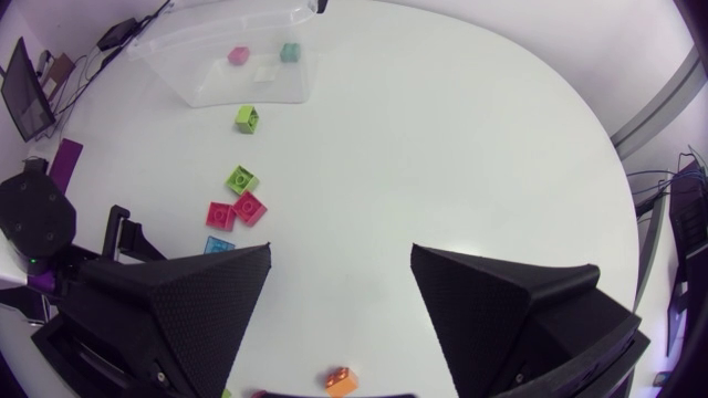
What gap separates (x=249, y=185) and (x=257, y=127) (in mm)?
105

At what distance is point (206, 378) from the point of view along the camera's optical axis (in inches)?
1.79

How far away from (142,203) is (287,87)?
1.013ft

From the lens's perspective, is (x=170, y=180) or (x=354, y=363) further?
(x=170, y=180)

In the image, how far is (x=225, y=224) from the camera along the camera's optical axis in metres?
0.296

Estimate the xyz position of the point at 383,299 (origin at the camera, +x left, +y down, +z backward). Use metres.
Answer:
(-0.046, 0.132, -0.271)

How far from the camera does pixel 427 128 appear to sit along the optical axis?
35.3 centimetres

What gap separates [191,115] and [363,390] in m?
0.500

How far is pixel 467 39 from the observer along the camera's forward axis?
0.443 meters

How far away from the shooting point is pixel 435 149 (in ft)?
1.114

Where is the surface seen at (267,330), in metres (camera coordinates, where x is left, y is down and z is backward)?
(0.093, 0.174, -0.258)

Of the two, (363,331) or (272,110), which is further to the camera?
(272,110)

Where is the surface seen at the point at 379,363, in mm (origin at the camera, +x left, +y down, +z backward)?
(-42, 209, -241)

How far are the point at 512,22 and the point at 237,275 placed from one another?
2.389 feet

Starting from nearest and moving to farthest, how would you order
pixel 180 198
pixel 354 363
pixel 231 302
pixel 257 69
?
1. pixel 231 302
2. pixel 354 363
3. pixel 257 69
4. pixel 180 198

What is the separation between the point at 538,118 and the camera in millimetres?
363

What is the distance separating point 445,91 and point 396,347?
391 mm

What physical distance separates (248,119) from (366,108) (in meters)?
0.177

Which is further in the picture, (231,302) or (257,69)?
(257,69)

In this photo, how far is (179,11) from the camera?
0.587 metres

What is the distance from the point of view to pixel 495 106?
37.0 cm

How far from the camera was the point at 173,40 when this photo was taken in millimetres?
215

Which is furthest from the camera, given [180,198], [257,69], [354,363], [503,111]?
[503,111]
